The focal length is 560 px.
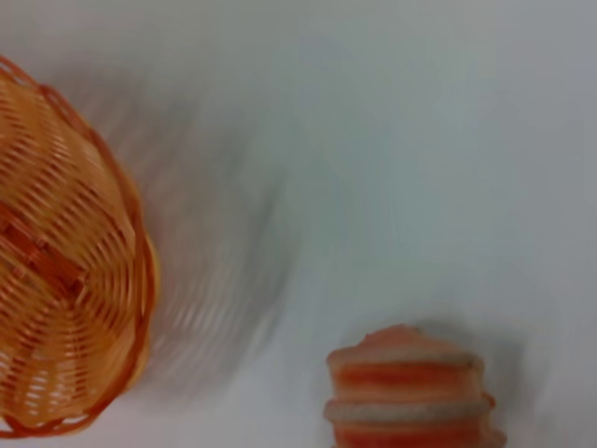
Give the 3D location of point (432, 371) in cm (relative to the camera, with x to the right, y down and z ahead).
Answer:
(4.2, 4.9, 18.8)

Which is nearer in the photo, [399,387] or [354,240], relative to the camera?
[399,387]

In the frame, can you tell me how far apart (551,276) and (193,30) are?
18.7cm

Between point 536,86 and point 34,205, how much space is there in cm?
21.8

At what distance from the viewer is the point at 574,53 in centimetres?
22.2

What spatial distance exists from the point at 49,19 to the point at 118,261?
13.3cm

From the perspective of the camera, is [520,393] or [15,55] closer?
[520,393]

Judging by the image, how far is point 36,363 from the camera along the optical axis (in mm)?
243

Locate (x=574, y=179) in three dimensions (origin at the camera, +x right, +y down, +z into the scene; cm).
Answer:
(10.2, -1.7, 21.6)

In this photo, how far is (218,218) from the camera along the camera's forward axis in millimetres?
248

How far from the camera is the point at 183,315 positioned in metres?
0.246

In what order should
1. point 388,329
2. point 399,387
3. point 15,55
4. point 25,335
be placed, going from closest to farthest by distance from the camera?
point 399,387 < point 388,329 < point 25,335 < point 15,55

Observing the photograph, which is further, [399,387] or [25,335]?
[25,335]

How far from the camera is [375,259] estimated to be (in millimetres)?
230

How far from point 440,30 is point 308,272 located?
0.375 feet

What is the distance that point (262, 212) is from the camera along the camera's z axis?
24.4 cm

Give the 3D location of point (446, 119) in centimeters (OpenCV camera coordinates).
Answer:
(5.8, -4.3, 23.0)

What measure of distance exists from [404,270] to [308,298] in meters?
0.041

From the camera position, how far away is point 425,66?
236 mm

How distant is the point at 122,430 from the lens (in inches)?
9.67

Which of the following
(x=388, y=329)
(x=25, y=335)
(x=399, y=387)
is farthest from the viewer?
(x=25, y=335)

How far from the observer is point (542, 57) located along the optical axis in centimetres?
22.5

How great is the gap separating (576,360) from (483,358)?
0.032 m
